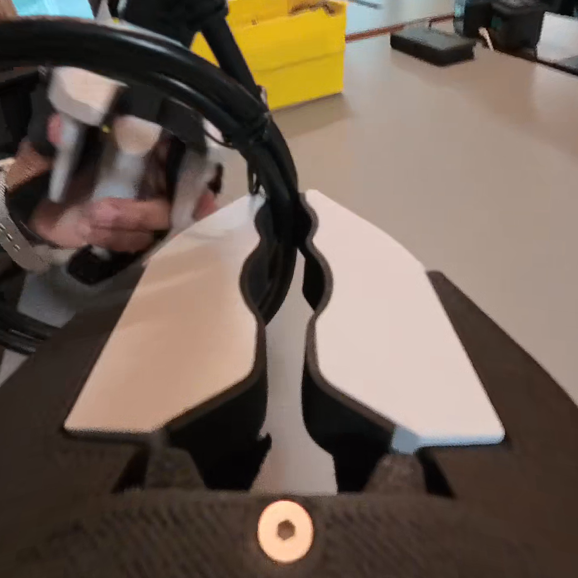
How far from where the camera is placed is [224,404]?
2.84 inches

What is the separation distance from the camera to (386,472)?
0.064 meters

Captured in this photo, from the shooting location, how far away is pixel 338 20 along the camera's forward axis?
0.454 metres

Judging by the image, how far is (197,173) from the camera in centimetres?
20.5

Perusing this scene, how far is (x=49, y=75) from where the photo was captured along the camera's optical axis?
7.49 inches

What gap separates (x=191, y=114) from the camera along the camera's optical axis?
177 millimetres

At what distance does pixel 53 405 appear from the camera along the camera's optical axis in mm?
71

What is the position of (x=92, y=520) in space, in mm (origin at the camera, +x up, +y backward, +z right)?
(-25, -56, -23)

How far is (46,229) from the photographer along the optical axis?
263 millimetres

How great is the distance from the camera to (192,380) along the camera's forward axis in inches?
2.95

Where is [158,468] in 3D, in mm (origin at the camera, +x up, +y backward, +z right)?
(-23, -64, -17)
